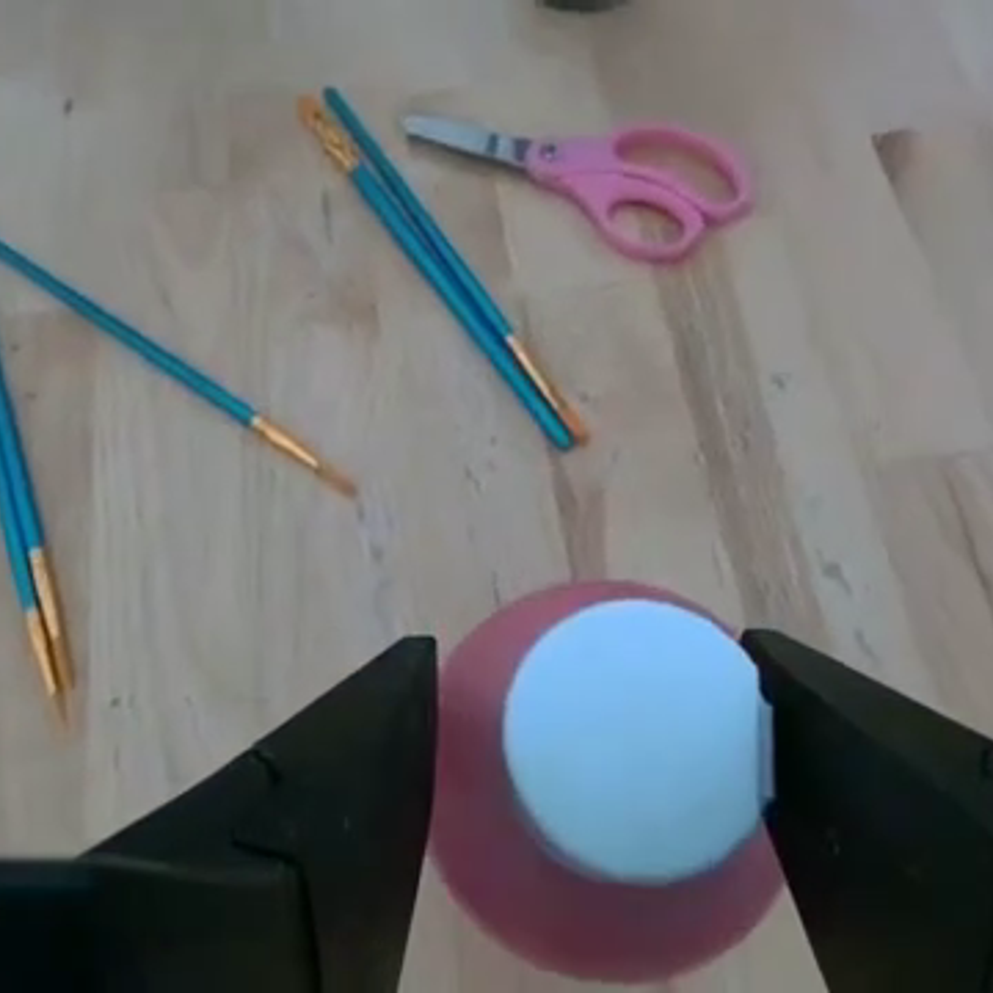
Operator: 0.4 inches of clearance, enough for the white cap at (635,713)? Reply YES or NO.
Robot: NO
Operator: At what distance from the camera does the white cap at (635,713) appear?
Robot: Close to 3.4 inches.
